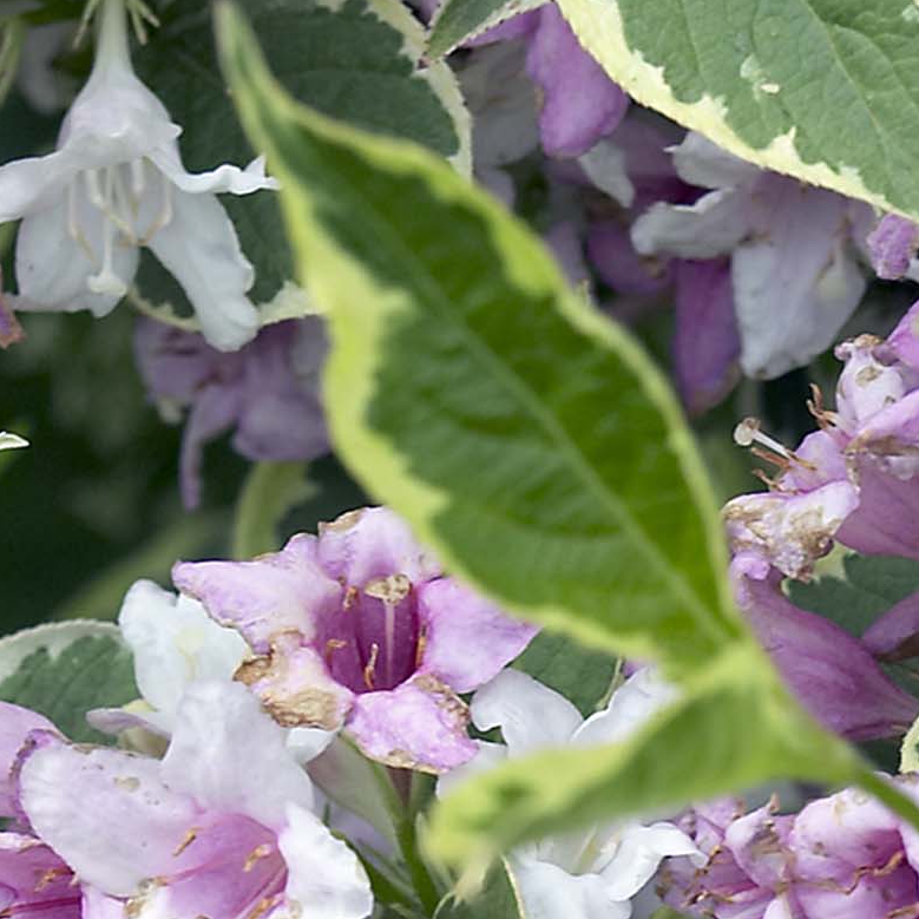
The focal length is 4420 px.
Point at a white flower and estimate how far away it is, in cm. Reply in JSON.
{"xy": [117, 203], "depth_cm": 44.9}
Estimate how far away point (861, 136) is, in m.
0.376
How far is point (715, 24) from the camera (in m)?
0.387
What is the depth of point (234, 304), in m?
0.449
